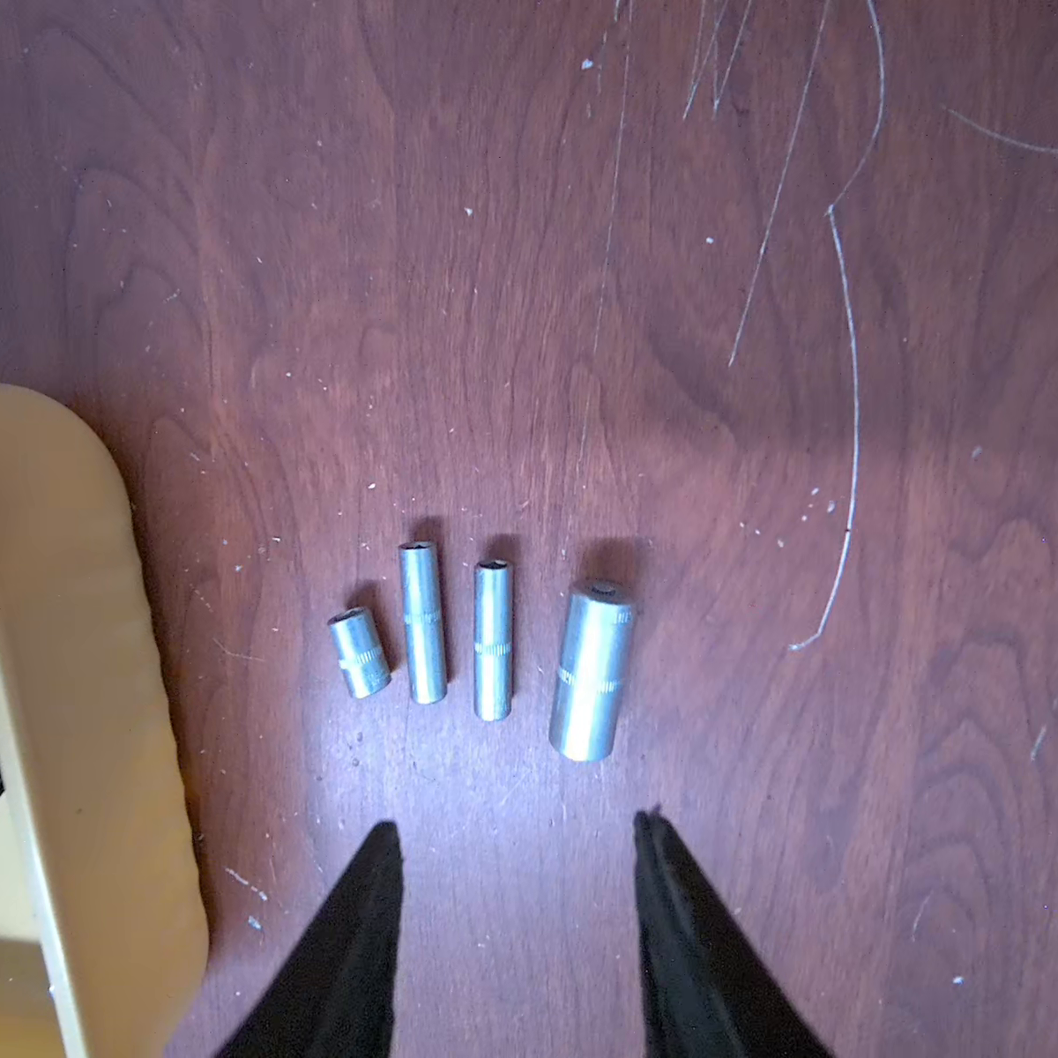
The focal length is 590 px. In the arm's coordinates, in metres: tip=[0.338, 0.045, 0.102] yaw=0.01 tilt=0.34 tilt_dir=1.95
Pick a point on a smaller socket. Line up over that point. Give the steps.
Smaller socket: pixel (363, 666)
Spot straight below the gripper: (567, 671)
Offset right in the image ≈ -0.063 m
Offset up in the image ≈ -0.004 m
Image right, in the arm's axes = (cos(yaw), sin(yaw)) = (cos(0.01), sin(0.01)) = (1.000, 0.010)
Image up, in the arm's axes = (-sin(yaw), cos(yaw)) = (-0.010, 1.000)
Move = offset right × image right + offset up × image up = -0.063 × (1.000, 0.010) + (-0.004) × (-0.010, 1.000) = (-0.063, -0.005) m
Target = tip + move = (0.338, 0.045) + (-0.063, -0.005) = (0.275, 0.040) m
Distance to move = √((-0.063)² + (-0.005)²) = 0.063 m
Lined up already (within 0.02 m)? 0.063 ≥ 0.02, so no
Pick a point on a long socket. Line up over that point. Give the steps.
Long socket: pixel (422, 592)
Spot straight below the gripper: (567, 671)
Offset right in the image ≈ -0.044 m
Offset up in the image ≈ 0.017 m
Image right, in the arm's axes = (cos(yaw), sin(yaw)) = (cos(0.01), sin(0.01)) = (1.000, 0.010)
Image up, in the arm's axes = (-sin(yaw), cos(yaw)) = (-0.010, 1.000)
Move = offset right × image right + offset up × image up = -0.044 × (1.000, 0.010) + 0.017 × (-0.010, 1.000) = (-0.044, 0.017) m
Target = tip + move = (0.338, 0.045) + (-0.044, 0.017) = (0.294, 0.062) m
Distance to move = √((-0.044)² + 0.017²) = 0.047 m
Lined up already (within 0.02 m)? 0.047 ≥ 0.02, so no
